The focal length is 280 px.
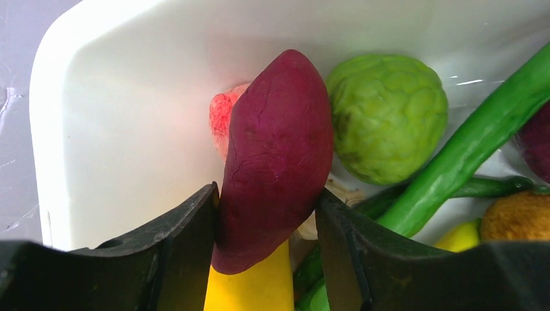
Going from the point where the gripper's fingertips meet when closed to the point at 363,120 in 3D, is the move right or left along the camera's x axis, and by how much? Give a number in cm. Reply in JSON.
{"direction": "right", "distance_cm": 4.6}

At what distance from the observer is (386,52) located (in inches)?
5.65

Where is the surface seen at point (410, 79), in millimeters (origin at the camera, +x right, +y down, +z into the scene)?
(67, -38, 133)

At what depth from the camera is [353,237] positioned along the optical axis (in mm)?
82

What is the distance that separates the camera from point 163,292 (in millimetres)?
75

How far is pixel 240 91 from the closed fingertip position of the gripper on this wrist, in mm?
64

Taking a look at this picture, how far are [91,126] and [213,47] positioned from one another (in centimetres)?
7.8

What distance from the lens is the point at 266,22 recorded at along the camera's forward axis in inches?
4.40

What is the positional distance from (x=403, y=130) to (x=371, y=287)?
8.6cm

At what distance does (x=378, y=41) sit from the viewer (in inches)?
5.18

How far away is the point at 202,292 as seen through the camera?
11.5 cm

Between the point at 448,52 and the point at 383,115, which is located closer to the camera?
the point at 383,115

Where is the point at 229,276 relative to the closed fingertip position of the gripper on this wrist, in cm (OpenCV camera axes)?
(-2.2, 5.1, 1.4)

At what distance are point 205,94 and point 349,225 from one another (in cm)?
12.8

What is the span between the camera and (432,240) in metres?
0.18

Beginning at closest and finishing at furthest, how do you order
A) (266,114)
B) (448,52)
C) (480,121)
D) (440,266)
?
(440,266), (266,114), (480,121), (448,52)

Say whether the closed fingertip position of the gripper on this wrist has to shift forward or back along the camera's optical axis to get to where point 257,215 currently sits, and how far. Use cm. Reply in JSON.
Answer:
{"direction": "back", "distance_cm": 3.3}

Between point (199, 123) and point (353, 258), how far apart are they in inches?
5.81

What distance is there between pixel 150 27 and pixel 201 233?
0.09 metres

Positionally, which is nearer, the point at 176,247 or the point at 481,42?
the point at 176,247

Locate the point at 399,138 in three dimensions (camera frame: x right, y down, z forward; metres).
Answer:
(0.060, -0.009, 0.130)

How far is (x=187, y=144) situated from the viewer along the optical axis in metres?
0.19

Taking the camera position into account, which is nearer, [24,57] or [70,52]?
[70,52]

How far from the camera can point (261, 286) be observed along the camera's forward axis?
6.56 inches

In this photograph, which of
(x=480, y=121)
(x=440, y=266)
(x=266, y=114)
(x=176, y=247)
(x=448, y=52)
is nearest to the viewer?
(x=440, y=266)

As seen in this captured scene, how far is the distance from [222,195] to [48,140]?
0.10 meters

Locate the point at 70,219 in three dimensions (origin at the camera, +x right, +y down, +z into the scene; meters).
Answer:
(-0.101, 0.031, 0.141)
